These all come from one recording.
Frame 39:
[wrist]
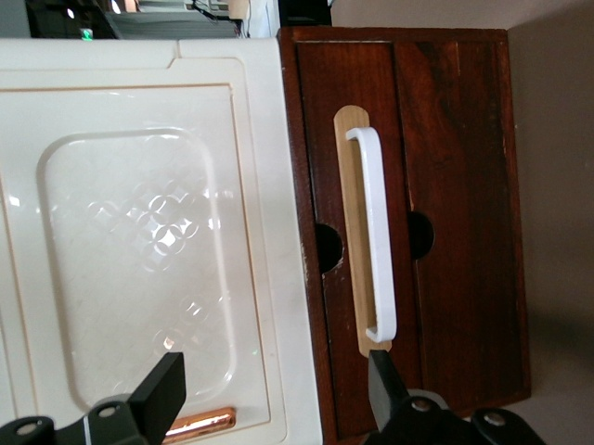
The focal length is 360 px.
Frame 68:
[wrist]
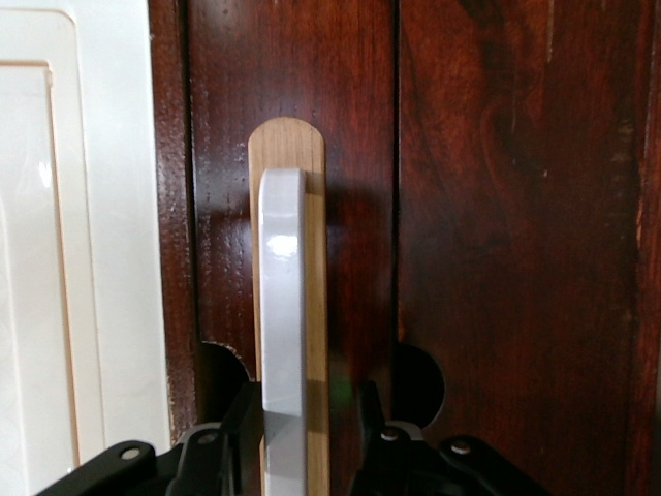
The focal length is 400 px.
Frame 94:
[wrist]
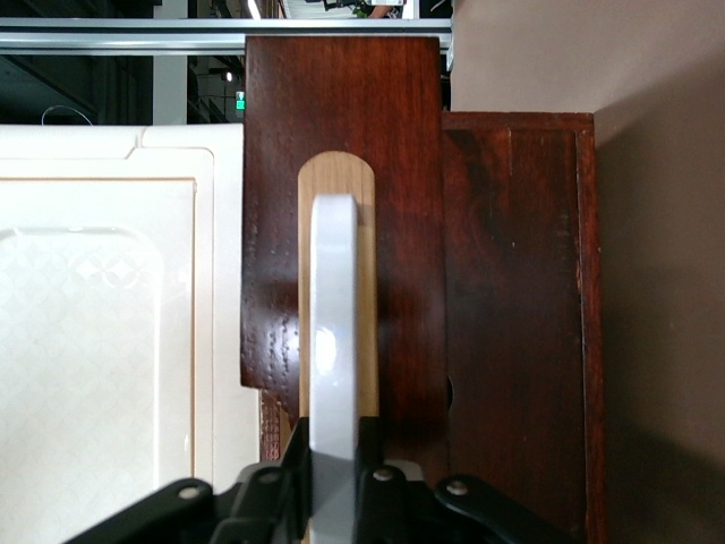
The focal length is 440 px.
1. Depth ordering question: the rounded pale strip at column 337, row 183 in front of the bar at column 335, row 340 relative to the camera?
no
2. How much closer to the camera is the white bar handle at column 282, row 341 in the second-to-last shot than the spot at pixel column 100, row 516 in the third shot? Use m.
0.133 m
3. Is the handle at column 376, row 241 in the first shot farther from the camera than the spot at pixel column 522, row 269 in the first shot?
no
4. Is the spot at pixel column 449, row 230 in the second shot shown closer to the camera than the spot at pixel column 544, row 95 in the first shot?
yes
